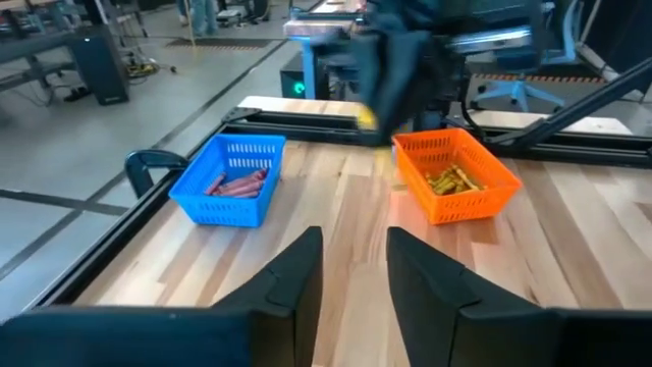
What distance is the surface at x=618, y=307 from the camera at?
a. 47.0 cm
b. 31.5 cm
b

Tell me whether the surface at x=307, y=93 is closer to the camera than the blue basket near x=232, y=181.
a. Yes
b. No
b

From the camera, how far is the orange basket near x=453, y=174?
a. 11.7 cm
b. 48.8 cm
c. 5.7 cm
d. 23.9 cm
b

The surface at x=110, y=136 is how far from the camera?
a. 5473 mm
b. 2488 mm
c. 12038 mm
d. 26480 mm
b

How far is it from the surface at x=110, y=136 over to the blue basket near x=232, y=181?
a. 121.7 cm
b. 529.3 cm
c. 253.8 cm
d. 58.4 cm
c

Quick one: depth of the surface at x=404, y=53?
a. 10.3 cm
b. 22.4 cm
b

